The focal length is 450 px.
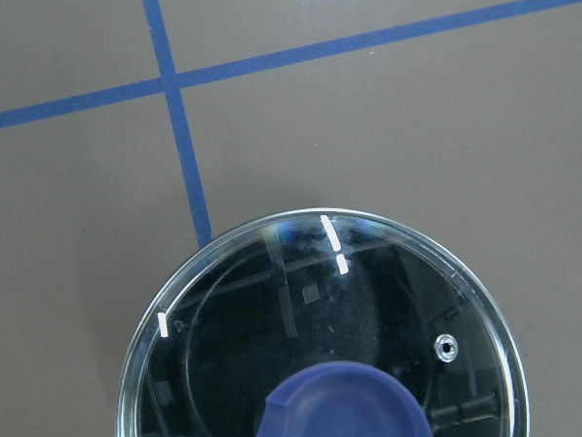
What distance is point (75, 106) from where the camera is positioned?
29.1 centimetres

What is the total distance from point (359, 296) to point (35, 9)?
0.278m

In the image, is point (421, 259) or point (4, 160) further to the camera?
point (4, 160)

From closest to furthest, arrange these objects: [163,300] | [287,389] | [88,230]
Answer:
[287,389], [163,300], [88,230]

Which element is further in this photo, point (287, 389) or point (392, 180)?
point (392, 180)

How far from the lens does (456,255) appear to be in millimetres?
291

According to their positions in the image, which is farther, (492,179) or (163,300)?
(492,179)

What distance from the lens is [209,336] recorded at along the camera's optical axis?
251 mm

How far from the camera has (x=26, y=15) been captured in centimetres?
29.4

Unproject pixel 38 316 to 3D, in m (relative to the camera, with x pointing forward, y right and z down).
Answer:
(0.281, -0.157, 0.061)

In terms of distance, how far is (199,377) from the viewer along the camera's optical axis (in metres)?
0.249

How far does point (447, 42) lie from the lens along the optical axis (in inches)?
11.84

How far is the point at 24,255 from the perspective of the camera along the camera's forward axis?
28.3cm

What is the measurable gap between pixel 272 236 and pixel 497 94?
184 millimetres

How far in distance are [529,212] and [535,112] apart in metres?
0.068

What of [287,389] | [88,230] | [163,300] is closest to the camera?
[287,389]

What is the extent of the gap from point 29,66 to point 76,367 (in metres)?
0.194

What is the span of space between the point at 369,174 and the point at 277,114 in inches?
2.83

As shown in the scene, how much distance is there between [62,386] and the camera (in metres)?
0.278

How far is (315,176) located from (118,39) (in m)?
0.157

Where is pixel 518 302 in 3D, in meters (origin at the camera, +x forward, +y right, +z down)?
(0.290, 0.148, 0.055)

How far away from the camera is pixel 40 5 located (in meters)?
0.294

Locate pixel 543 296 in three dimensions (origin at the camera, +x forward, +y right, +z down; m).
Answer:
(0.291, 0.165, 0.051)
